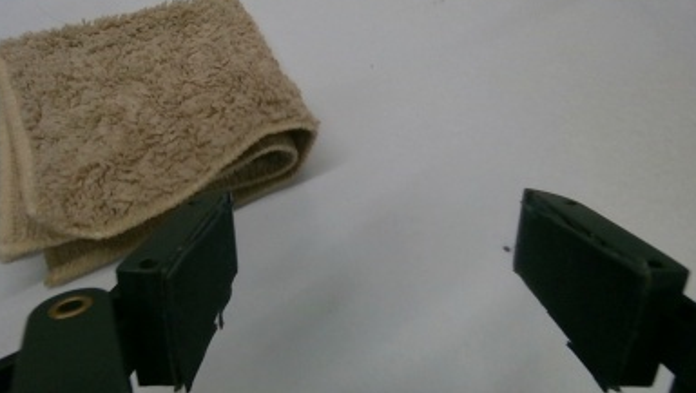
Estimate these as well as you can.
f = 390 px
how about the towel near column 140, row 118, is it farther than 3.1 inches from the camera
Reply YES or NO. YES
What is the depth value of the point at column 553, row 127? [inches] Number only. 8.1
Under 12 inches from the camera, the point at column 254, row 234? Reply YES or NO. YES
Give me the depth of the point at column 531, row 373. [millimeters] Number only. 143
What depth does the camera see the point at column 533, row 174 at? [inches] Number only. 7.5
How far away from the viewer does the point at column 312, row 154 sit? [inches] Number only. 7.4
